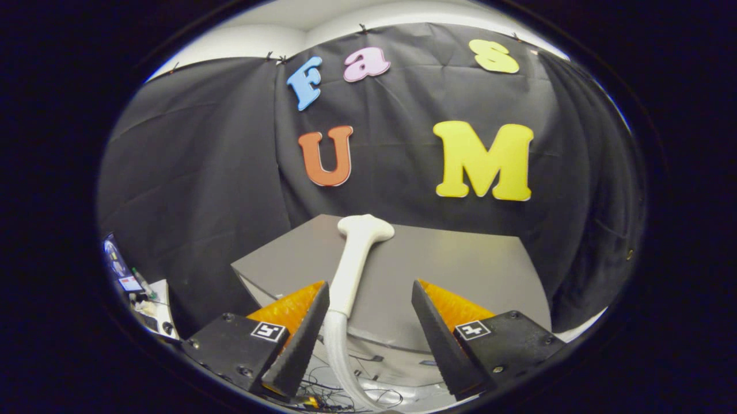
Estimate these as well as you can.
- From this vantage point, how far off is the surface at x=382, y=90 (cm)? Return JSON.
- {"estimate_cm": 57.1}
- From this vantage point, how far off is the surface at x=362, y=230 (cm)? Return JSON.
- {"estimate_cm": 32.0}
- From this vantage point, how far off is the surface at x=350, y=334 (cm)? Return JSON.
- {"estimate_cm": 15.9}
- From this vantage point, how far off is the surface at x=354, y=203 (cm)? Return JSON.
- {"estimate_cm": 81.5}
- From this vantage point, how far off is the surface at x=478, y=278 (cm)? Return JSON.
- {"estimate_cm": 23.1}
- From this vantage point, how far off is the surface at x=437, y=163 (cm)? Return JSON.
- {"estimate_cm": 61.6}
